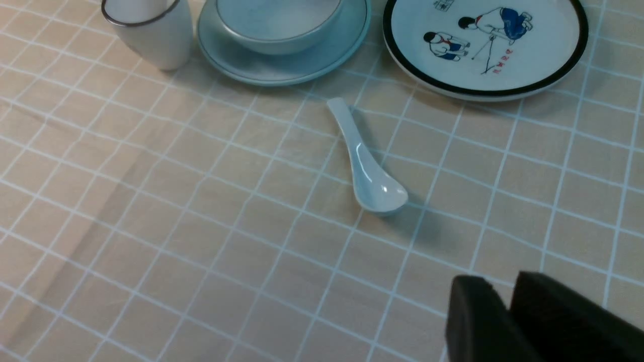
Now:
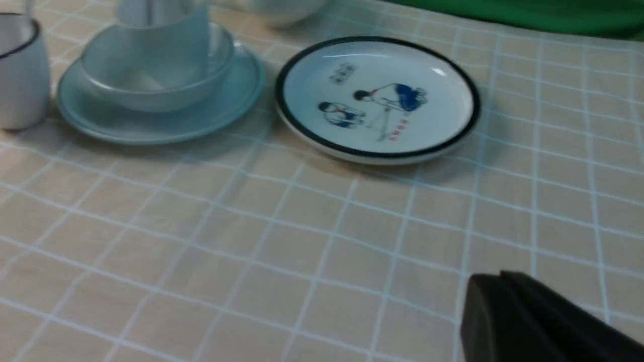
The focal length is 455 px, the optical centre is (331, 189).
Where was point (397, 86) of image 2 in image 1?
[503, 11]
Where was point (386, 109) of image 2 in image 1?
[491, 38]
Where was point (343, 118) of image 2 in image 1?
[448, 50]
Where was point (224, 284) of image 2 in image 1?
[352, 209]
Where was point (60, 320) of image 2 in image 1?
[237, 232]
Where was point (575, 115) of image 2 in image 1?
out of view
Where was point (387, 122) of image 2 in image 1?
[491, 52]
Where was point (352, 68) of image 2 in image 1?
out of view
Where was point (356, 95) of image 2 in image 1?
[461, 23]
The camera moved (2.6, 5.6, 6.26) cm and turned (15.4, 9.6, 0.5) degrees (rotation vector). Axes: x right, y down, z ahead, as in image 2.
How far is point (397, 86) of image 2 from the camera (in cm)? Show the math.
Same point in image 1: (503, 11)
Lens distortion: small
With the camera's turn undone = (503, 11) rotated by (-15.4, -9.6, -0.5) degrees = (411, 145)
Disparity in y = 145 - 86 = 59 px
Pixels from centre = 145 - 189 = -44 px
Depth = (focal length * move down - pixels from centre * move ahead) / disparity = (455 * 5.6 - (-44) * 6.26) / 59 = (2548 - (-275.44)) / 59 = 2823.44 / 59 = 47.9 cm
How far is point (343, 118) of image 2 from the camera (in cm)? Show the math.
Same point in image 1: (448, 50)
Lens distortion: small
With the camera's turn undone = (448, 50) rotated by (-15.4, -9.6, -0.5) degrees = (365, 178)
Disparity in y = 178 - 118 = 60 px
Pixels from centre = 178 - 189 = -11 px
Depth = (focal length * move down - pixels from centre * move ahead) / disparity = (455 * 5.6 - (-11) * 6.26) / 60 = (2548 - (-68.86)) / 60 = 2616.86 / 60 = 43.6 cm
